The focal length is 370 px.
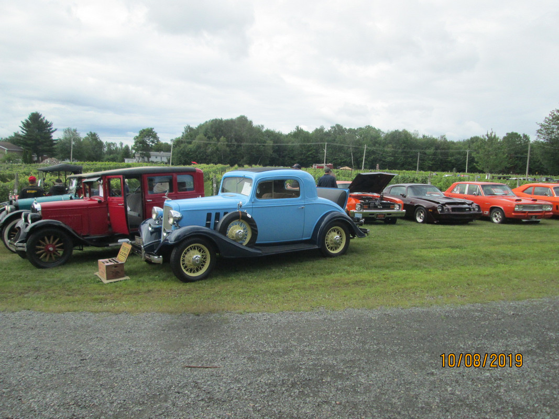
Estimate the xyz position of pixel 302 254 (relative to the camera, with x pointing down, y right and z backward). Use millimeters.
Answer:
(1003, 499, -8141)

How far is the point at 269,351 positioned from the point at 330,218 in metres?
4.38

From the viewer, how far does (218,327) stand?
428 centimetres

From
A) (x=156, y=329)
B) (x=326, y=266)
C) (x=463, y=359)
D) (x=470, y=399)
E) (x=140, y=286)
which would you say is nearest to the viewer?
(x=470, y=399)

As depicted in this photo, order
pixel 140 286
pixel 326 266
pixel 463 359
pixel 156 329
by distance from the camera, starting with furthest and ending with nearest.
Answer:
pixel 326 266 > pixel 140 286 > pixel 156 329 > pixel 463 359

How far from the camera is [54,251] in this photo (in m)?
7.25

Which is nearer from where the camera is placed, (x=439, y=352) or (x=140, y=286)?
(x=439, y=352)

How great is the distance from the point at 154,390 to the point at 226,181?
5.36m

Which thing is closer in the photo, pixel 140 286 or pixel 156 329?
pixel 156 329

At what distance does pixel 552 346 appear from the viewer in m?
3.75

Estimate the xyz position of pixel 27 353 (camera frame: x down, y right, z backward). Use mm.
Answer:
(1433, -2502, -3652)

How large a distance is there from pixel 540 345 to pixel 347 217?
4550 millimetres

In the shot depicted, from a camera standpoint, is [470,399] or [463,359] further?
[463,359]

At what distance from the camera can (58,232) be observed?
726 cm

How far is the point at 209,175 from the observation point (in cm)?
3475

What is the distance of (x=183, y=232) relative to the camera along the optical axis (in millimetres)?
6008

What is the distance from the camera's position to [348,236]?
26.6 ft

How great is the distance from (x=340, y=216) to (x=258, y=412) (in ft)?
18.1

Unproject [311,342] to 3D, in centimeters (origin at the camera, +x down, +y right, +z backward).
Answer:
(140, 34, -387)

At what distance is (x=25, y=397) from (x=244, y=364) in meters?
1.76

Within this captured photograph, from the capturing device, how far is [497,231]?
11.7 metres

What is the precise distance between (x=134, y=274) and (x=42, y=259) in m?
2.07

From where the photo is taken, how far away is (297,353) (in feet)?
11.9
